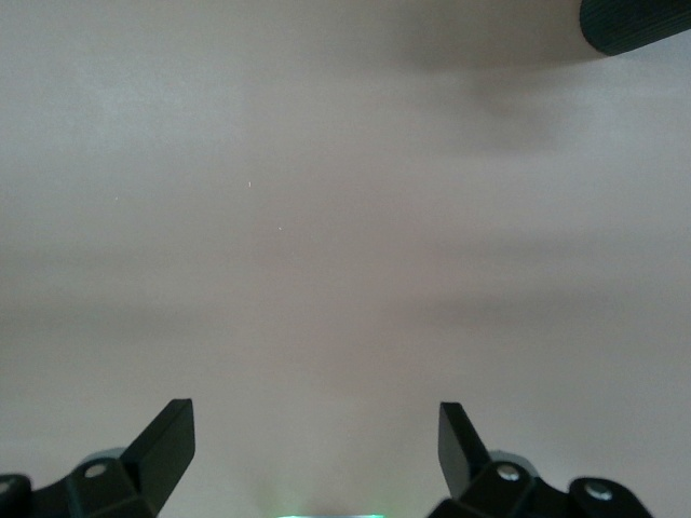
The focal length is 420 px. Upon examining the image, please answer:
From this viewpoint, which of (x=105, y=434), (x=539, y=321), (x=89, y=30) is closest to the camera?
(x=89, y=30)

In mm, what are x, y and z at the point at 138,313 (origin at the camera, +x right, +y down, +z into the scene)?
(-290, 73, 575)

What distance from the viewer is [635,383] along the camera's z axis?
0.61 meters

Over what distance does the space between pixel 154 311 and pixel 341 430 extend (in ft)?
1.05

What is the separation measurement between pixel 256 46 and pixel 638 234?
549 millimetres

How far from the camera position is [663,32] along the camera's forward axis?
396 mm

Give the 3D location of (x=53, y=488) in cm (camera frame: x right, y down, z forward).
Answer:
(-7.4, 5.7, 10.4)

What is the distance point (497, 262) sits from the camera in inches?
22.18

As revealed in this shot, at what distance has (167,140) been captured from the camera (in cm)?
52.0

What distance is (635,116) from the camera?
519 mm

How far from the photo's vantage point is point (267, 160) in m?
0.53

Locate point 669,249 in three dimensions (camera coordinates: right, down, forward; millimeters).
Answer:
(436, -15, 561)

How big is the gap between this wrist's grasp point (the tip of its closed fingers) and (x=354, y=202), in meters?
0.40

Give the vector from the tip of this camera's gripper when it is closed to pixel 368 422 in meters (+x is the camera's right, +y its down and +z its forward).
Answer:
(0.041, 0.182, 0.458)

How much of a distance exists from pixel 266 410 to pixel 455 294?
0.32 metres

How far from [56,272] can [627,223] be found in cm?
77.0

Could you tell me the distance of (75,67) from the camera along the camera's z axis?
0.50m

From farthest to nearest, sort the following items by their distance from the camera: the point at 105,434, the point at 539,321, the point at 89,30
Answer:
the point at 105,434 > the point at 539,321 > the point at 89,30

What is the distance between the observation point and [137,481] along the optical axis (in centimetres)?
11.3

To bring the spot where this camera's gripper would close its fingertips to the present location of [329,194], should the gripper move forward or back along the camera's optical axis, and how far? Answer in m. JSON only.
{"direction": "forward", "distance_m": 0.375}

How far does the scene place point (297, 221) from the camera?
21.54 inches

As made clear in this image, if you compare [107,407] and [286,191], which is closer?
[286,191]

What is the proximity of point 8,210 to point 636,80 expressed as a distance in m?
0.81

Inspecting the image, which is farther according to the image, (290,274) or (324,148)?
(290,274)

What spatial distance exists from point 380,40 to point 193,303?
0.41m

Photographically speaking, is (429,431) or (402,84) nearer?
(402,84)

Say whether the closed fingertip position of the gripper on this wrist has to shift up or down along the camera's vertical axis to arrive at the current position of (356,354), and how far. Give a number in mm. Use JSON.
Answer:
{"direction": "down", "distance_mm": 74}
